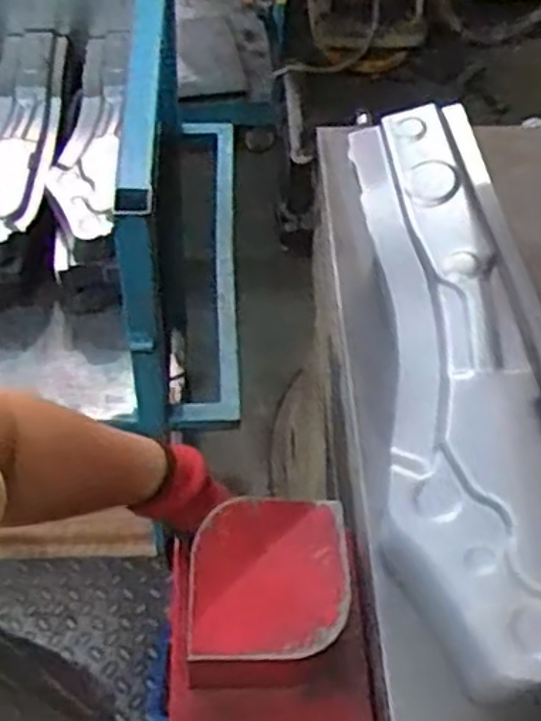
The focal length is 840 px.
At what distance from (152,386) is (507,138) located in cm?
56.4

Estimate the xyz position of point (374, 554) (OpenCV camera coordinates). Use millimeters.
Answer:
(82, 152, 680)

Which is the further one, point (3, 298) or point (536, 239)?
point (3, 298)

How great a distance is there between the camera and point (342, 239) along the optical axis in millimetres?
943

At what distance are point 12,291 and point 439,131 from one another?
76.5 centimetres

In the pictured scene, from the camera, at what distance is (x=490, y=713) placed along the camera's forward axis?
628 millimetres

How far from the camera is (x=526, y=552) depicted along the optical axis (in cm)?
55.8

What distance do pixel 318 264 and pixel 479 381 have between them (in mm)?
437

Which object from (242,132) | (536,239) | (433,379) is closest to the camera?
(433,379)

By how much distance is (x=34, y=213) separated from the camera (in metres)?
1.214

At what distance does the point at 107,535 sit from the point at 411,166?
3.919 ft

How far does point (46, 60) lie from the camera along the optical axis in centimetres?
145.8

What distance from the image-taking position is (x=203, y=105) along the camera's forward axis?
2661 mm

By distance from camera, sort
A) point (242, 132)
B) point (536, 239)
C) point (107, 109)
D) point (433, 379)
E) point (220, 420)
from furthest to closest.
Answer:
point (242, 132)
point (107, 109)
point (220, 420)
point (536, 239)
point (433, 379)

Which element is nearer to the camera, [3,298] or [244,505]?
[244,505]

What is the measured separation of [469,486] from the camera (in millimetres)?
587

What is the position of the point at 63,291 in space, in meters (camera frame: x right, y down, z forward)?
(-0.312, -0.104, 1.256)

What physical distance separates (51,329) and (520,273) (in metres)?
0.843

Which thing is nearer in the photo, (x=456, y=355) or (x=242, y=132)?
(x=456, y=355)

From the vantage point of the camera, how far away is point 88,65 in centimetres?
145.0

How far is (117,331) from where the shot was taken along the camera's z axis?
132.8 centimetres

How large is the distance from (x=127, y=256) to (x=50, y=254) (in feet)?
0.391

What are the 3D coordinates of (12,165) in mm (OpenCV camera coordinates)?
(-395, -298, 1261)
